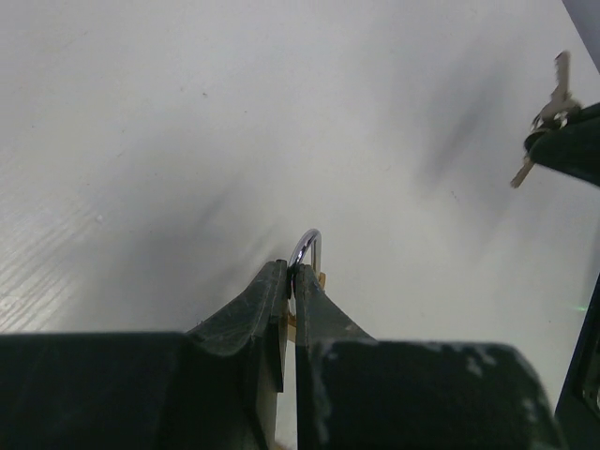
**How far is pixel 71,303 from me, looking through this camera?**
0.153 metres.

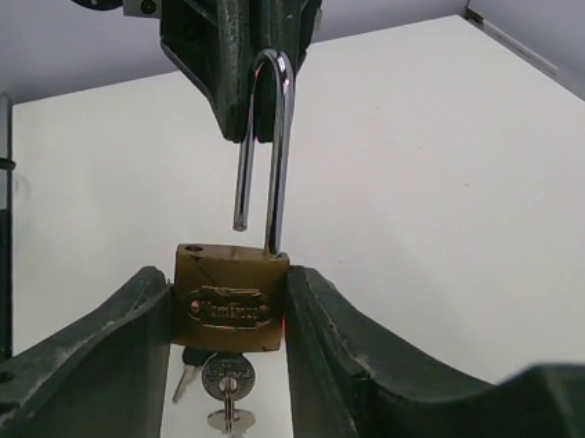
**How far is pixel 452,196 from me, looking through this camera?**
0.582 metres.

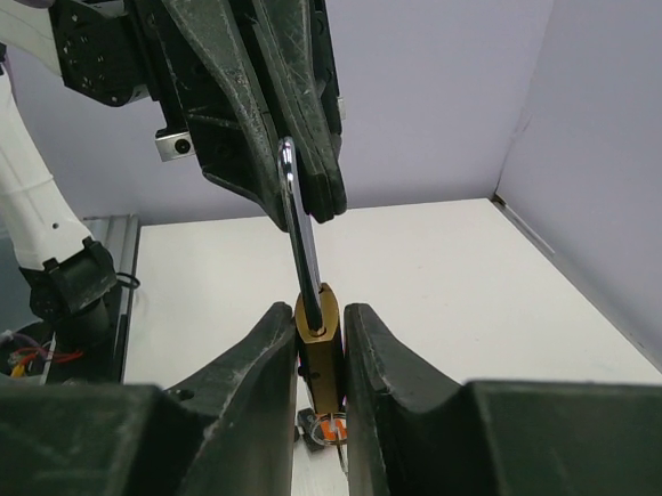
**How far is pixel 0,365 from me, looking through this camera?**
0.542 metres.

